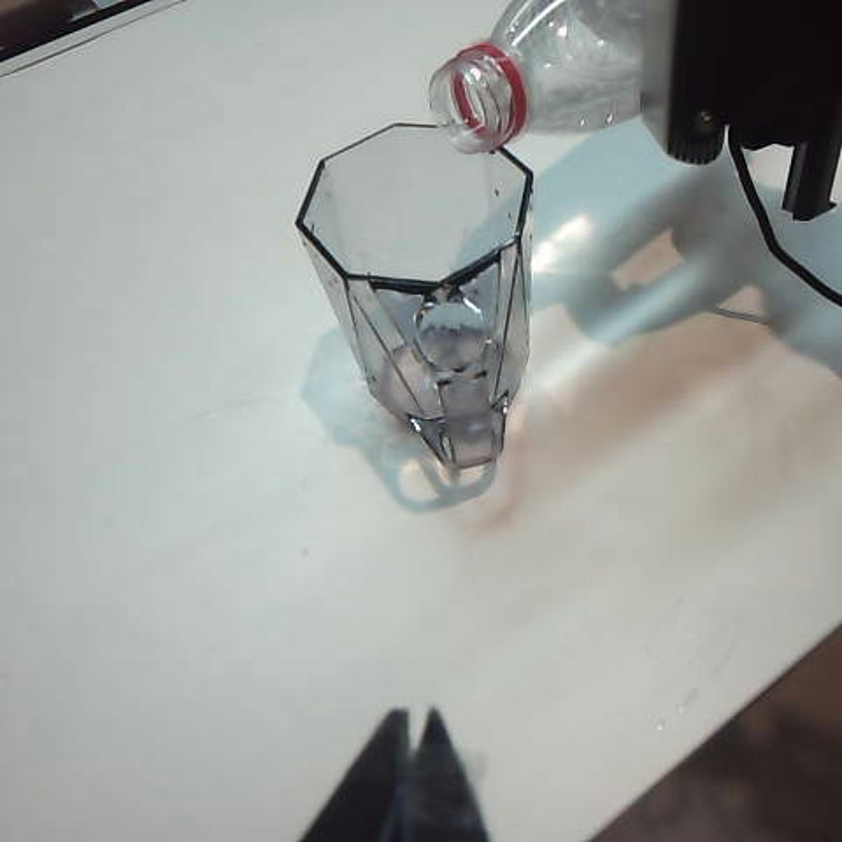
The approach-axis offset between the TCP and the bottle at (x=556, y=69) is 0.228 m.
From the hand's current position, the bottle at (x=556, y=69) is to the right.
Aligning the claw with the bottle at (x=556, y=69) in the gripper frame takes 0.029 m to the right and 0.053 m up.
